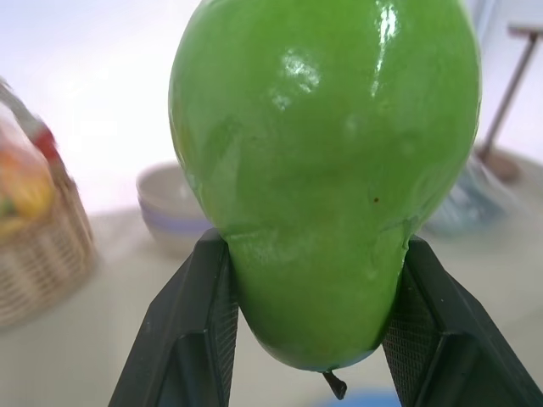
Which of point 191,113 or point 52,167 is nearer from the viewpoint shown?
point 191,113

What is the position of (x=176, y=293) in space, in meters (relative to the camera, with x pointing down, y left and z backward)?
(0.017, 0.019, -0.066)

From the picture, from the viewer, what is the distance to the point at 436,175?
6.2 centimetres

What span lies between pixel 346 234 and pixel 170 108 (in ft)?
0.14

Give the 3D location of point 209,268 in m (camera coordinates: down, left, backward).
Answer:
(0.013, 0.013, -0.067)

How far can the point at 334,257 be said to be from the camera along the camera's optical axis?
63 mm

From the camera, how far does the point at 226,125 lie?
0.06 m

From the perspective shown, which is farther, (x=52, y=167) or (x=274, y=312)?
(x=52, y=167)

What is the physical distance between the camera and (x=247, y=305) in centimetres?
7.7

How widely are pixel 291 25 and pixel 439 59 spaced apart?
26 millimetres

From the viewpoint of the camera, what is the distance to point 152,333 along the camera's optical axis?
0.06 meters

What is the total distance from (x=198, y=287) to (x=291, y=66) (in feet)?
0.14

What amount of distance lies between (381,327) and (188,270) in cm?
4.3

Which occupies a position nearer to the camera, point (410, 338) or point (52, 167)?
point (410, 338)

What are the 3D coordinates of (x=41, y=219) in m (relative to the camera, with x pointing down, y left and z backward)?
(0.014, 0.235, -0.338)

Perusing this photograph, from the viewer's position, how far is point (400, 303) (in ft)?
0.24

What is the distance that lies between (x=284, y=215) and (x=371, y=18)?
0.04 metres

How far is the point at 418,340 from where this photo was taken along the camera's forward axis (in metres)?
0.07

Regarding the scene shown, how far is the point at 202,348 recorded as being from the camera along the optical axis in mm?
60

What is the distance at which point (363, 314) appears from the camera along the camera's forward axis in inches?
2.71
